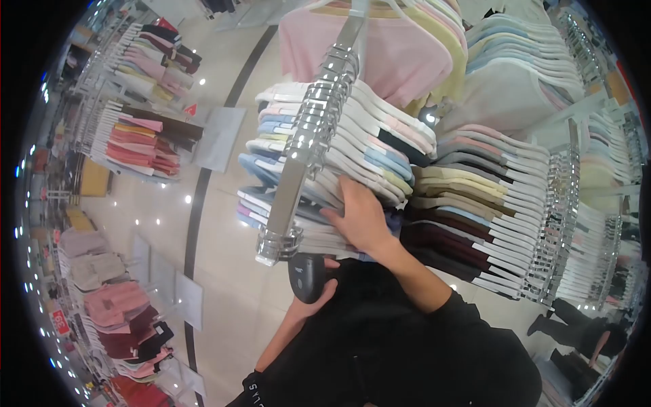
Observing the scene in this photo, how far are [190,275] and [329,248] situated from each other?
6.470ft

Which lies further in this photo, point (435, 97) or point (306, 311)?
point (435, 97)

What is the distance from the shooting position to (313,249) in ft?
1.195

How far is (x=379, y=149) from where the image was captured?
1.304 ft

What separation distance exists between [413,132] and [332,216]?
25.9 cm

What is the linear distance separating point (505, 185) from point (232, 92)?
2048 millimetres

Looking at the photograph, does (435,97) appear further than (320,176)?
Yes

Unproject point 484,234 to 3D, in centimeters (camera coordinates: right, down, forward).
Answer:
(31.7, 4.5, 36.2)

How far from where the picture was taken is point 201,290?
1.591 metres

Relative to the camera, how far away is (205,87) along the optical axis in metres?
1.539

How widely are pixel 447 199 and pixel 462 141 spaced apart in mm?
149

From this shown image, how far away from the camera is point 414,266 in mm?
352

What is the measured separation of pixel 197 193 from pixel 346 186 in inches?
74.74

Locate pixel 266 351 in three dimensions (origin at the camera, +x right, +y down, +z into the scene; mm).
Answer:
(-153, 307, 375)

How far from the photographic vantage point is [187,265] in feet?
5.461

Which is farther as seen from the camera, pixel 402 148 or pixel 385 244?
pixel 402 148

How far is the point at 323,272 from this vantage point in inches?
12.62

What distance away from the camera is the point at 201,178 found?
5.433 ft

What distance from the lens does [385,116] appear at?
392mm

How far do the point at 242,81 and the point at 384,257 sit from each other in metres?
1.964

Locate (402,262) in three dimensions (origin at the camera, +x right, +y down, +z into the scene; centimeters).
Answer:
(11.9, 8.7, 35.2)
